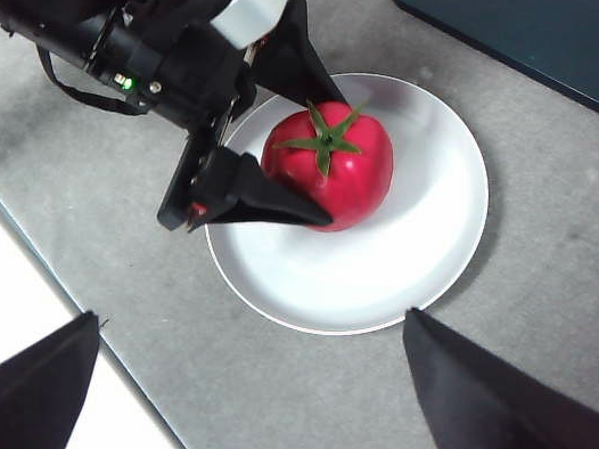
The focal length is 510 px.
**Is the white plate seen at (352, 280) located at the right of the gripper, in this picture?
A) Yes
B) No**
A)

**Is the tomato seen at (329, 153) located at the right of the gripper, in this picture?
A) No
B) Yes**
B)

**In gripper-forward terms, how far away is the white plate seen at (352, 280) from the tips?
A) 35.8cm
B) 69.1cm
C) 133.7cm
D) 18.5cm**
D)

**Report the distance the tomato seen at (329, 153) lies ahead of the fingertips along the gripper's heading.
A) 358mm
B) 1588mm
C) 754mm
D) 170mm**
D)

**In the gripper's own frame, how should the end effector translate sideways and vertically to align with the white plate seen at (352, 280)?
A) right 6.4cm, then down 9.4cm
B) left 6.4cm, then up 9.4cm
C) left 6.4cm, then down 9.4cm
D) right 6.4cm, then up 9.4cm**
A)

